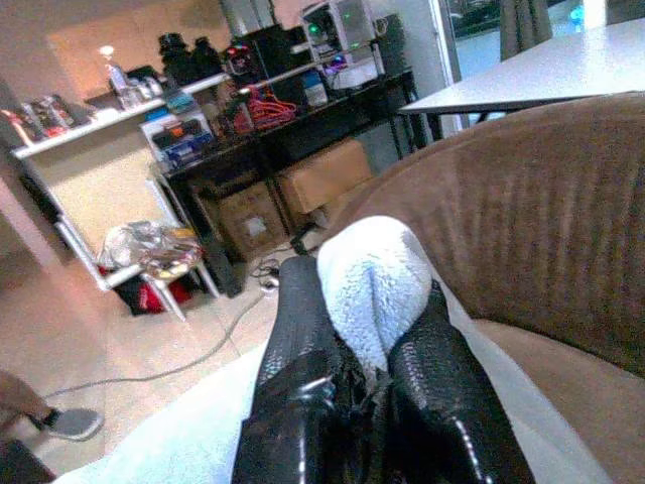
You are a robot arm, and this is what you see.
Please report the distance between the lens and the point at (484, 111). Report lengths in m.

0.912 metres

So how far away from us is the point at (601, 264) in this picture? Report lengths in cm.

59.1 centimetres

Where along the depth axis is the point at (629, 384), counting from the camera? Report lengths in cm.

58.8 centimetres

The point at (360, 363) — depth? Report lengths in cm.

6.5 centimetres

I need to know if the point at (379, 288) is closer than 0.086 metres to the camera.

yes

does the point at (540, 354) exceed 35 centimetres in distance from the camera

yes

